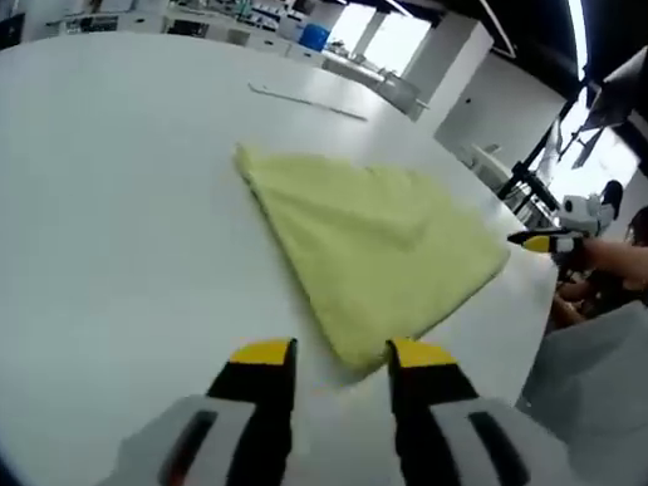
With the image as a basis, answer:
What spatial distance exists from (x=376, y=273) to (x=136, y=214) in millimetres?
196

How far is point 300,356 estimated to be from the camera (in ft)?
0.470

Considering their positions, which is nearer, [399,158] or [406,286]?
[406,286]

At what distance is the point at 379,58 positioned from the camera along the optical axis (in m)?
4.799

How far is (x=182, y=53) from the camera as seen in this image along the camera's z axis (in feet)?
1.541

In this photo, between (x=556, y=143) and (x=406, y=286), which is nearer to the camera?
(x=406, y=286)

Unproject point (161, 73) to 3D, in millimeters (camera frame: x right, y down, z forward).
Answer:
(-301, -297, 336)

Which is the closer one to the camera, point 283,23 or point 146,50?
point 146,50

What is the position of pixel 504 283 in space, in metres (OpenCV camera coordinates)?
(0.258, 0.062, 0.315)

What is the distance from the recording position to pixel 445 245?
1.002ft

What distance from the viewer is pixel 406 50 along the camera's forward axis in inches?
169.68

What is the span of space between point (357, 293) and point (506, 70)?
5.552 meters

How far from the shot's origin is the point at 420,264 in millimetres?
254

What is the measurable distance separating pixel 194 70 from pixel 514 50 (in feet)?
17.221

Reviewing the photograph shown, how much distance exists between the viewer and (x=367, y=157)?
398 millimetres

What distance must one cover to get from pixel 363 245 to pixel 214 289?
0.445 feet

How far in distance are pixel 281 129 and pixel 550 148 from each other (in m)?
0.973

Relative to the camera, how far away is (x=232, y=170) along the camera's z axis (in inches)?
9.28

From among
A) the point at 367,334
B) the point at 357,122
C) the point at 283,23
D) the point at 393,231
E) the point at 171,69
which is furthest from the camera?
the point at 283,23

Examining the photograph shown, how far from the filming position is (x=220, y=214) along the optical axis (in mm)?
194

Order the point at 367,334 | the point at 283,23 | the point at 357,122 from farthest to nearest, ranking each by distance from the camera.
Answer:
the point at 283,23, the point at 357,122, the point at 367,334

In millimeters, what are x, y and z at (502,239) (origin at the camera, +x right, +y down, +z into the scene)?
(356, -3, 442)

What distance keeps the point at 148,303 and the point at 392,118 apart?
82.9 cm
